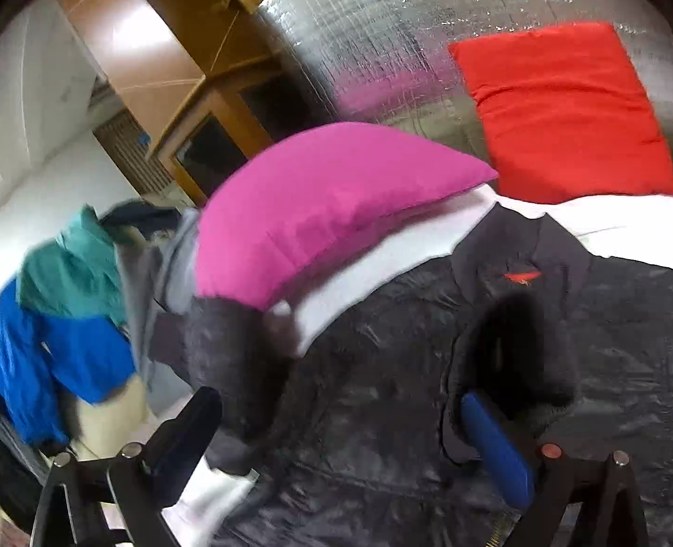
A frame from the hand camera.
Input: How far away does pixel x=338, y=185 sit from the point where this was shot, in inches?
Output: 10.3
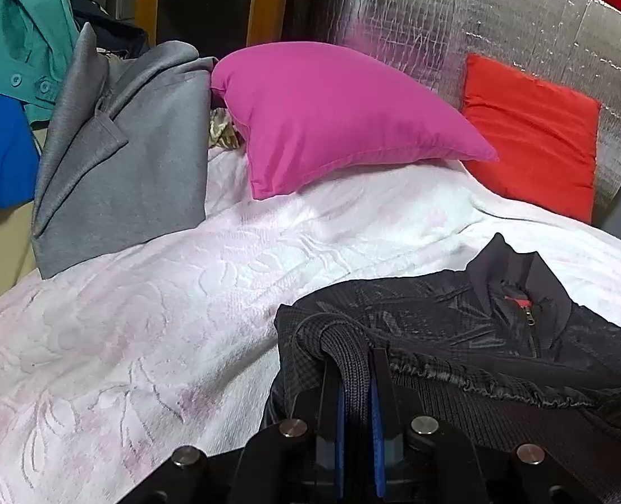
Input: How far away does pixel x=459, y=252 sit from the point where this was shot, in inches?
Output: 18.7
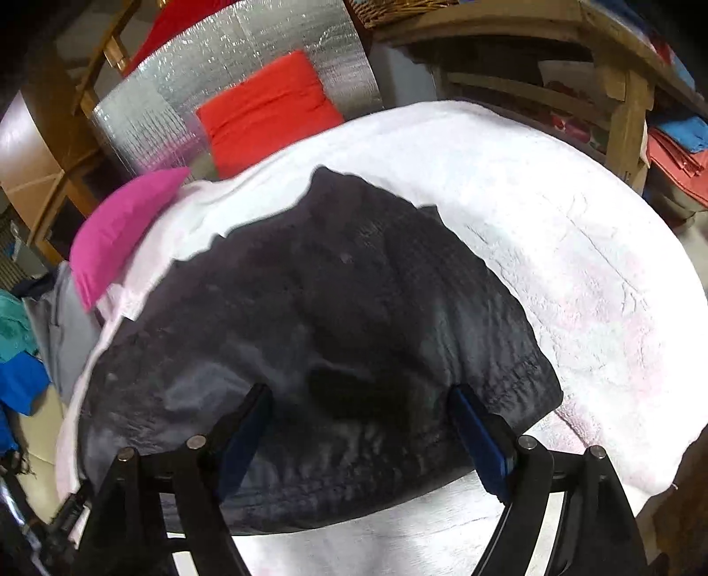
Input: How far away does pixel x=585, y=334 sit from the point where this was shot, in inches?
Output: 5.5
